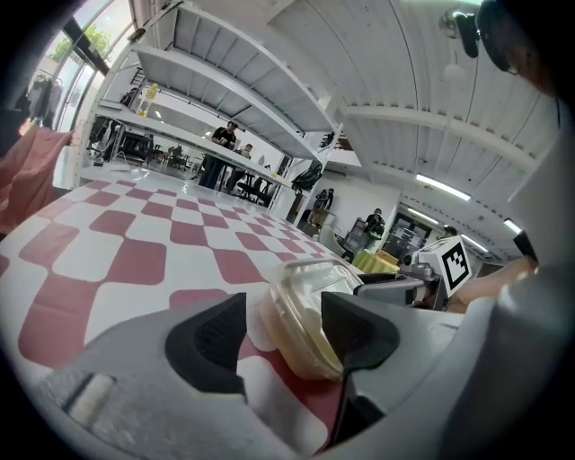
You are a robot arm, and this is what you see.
| camera depth of point (348, 177) | 4.98 m |
| farther target (point (364, 257), point (271, 128)) | point (364, 257) |
| more remote of point (342, 145) and point (373, 268) | point (342, 145) |
| point-to-point distance point (373, 268)–point (342, 145) | 5.19 m |
